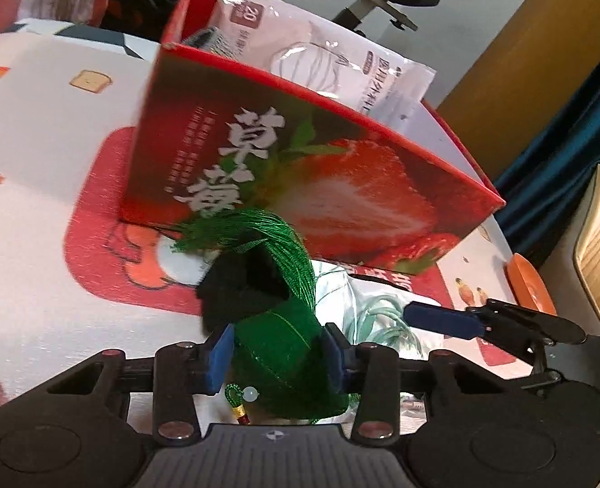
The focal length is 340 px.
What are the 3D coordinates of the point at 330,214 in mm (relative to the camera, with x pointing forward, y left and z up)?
(244, -22, 21)

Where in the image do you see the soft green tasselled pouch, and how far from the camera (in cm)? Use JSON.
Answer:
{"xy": [283, 352], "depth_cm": 14.8}

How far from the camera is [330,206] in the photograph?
237mm

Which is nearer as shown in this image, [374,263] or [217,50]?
[217,50]

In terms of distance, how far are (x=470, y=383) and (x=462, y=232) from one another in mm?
251

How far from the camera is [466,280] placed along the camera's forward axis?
421 millimetres

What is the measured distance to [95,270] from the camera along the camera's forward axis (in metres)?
0.179

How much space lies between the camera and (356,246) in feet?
0.934

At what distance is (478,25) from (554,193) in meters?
0.506

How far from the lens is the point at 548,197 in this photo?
0.759 meters

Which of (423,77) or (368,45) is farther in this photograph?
(423,77)

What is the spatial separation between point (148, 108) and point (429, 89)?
909mm

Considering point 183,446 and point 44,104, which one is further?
point 44,104

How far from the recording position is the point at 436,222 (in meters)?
0.279

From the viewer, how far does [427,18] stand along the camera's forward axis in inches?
35.21

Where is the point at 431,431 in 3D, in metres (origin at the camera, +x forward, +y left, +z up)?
(0.057, -0.027, -0.037)

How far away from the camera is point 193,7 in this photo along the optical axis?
27.5 centimetres

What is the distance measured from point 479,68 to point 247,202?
0.795 meters
